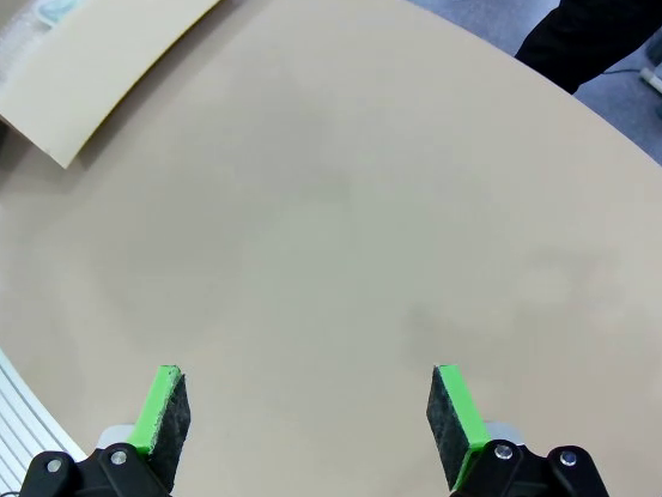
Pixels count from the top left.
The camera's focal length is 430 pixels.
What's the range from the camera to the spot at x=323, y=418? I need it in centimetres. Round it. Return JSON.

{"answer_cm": 34}

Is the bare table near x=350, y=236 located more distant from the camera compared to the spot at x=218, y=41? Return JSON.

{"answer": false}

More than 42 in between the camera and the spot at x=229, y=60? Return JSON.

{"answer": false}

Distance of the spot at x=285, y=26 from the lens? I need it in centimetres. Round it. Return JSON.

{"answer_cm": 44}

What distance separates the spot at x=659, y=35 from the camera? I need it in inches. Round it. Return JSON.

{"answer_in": 54}

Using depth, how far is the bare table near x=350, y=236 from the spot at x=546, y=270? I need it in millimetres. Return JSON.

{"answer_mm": 182}

